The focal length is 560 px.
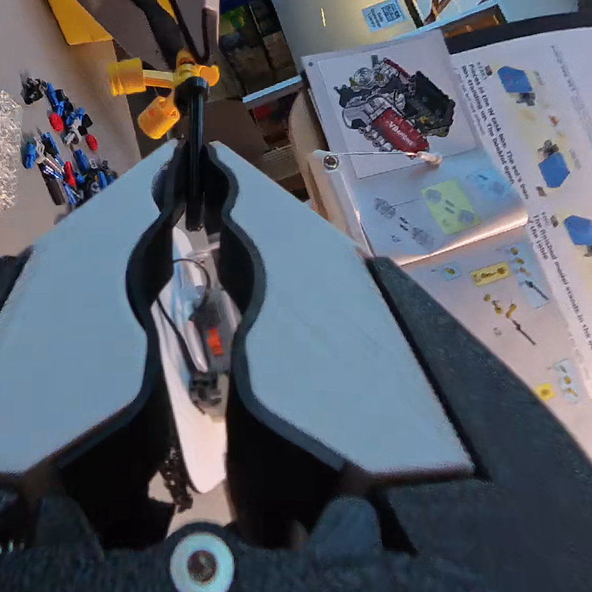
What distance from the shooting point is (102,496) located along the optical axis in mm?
72

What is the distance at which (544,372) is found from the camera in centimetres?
45.4

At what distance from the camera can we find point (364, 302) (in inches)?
3.61

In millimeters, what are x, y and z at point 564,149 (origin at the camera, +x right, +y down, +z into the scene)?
(212, -124, 486)

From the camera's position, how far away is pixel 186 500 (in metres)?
0.38

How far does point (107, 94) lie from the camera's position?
1.529 feet

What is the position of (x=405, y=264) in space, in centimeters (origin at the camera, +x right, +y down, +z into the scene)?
(7.5, -2.6, 42.8)

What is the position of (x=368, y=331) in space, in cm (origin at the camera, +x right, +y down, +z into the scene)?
(1.0, 0.4, 8.7)

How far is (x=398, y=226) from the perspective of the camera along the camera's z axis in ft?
1.41

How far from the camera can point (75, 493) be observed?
0.07 metres

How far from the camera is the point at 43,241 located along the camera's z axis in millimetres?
94

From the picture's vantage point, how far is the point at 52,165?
1.016 ft
